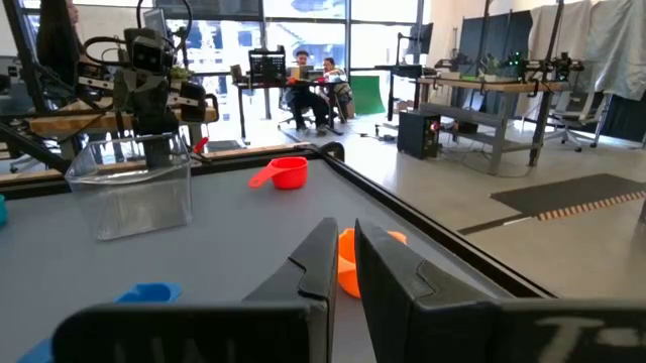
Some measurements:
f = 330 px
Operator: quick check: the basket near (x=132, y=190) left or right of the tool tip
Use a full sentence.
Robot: The lateral correction needed for the basket near (x=132, y=190) is to the left.
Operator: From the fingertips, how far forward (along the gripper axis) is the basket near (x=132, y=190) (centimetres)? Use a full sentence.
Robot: Along the tool axis, the basket near (x=132, y=190) sits beyond the tool tip by 32 centimeters.
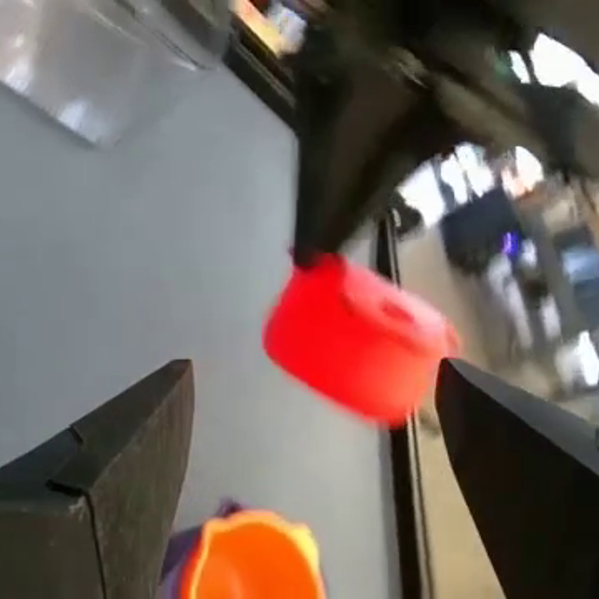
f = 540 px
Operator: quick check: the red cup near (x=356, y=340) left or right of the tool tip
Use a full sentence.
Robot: The lateral correction needed for the red cup near (x=356, y=340) is to the right.
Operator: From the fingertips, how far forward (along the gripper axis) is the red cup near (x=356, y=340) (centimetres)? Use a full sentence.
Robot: Along the tool axis, the red cup near (x=356, y=340) sits beyond the tool tip by 6 centimeters.
